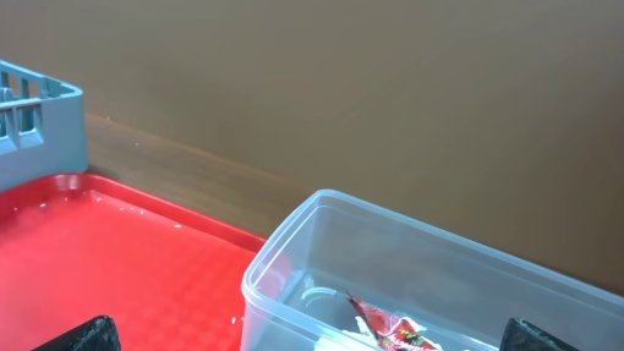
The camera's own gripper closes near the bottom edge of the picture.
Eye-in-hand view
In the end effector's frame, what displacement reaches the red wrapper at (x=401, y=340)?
Right: 72 mm, down: 166 mm, forward: 164 mm

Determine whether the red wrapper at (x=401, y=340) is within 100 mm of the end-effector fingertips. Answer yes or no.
No

